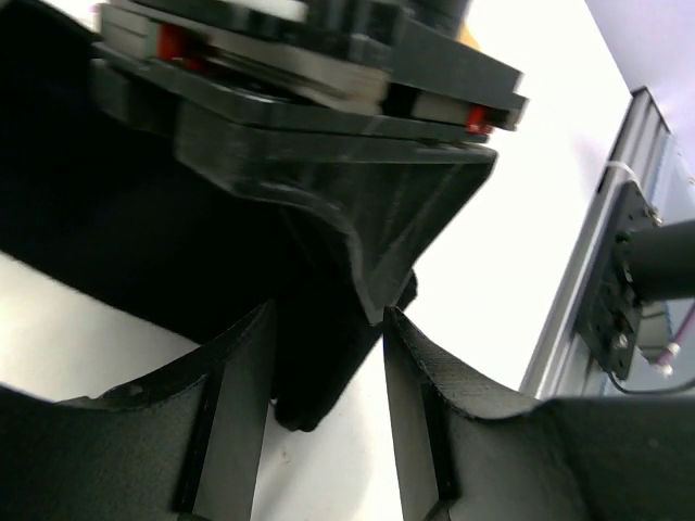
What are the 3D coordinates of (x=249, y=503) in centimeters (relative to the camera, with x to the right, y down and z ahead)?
(-2.5, 6.3, 11.1)

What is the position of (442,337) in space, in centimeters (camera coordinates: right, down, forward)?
(5.3, 4.1, 23.4)

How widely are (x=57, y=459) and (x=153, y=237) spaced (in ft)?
0.393

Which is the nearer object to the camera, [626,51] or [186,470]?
[186,470]

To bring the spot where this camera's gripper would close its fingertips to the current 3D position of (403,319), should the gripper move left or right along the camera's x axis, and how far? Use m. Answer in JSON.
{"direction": "right", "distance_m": 0.023}

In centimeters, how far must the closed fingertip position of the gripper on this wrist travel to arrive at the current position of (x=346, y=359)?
3.2

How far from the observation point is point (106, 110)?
0.096 m

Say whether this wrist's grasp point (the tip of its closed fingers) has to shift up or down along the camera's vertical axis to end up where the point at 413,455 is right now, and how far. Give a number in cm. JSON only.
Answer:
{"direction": "down", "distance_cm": 2.0}

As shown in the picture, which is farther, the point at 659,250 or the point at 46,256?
the point at 659,250

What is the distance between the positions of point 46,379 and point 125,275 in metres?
0.039

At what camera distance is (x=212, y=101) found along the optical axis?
0.068 meters

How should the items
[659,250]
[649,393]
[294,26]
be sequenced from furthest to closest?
[649,393] → [659,250] → [294,26]

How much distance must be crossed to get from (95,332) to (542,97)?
1.228 ft

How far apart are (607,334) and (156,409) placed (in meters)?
0.351

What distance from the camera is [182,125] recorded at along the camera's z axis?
0.077m

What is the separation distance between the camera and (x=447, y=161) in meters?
0.114

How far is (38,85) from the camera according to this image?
0.450ft

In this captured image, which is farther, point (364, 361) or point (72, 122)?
point (364, 361)

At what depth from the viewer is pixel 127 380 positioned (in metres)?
0.142

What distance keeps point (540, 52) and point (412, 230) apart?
0.330 meters

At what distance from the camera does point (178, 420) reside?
0.064 m

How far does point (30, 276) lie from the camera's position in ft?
0.431

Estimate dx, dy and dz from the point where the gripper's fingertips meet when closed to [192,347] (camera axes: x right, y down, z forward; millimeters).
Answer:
(-51, 14, 7)

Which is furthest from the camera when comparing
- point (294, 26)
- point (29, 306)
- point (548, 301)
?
point (548, 301)

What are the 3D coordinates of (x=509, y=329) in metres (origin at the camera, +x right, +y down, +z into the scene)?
(0.105, 0.042, 0.272)

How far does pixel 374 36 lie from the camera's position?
0.064 m
